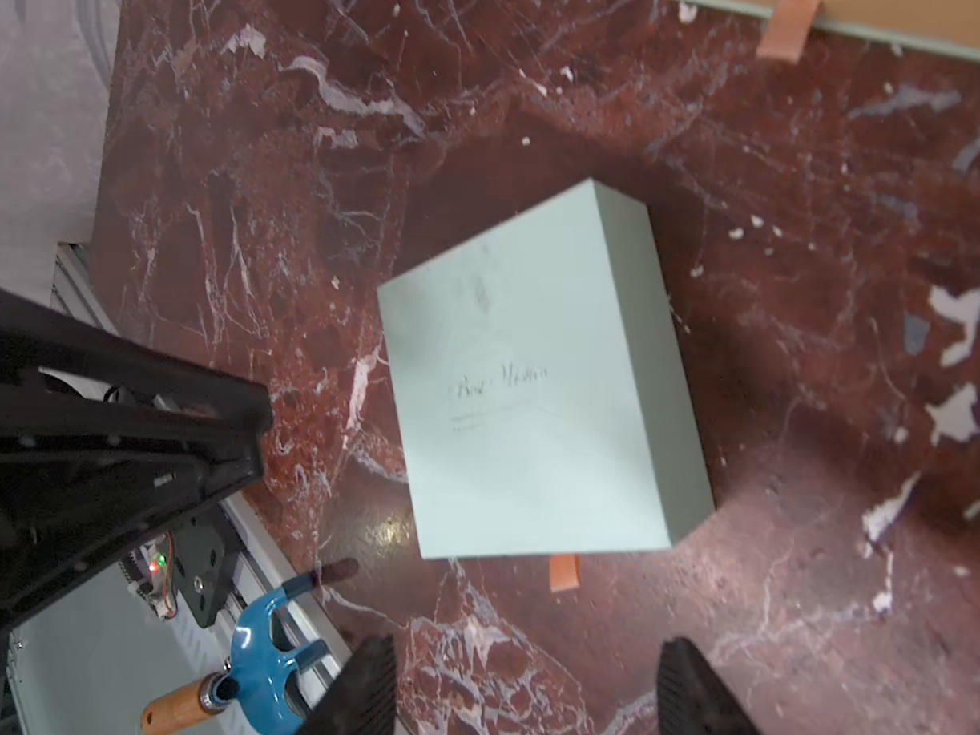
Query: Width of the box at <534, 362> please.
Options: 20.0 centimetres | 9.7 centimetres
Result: 9.7 centimetres
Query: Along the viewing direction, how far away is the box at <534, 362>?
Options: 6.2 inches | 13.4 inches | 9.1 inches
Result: 6.2 inches
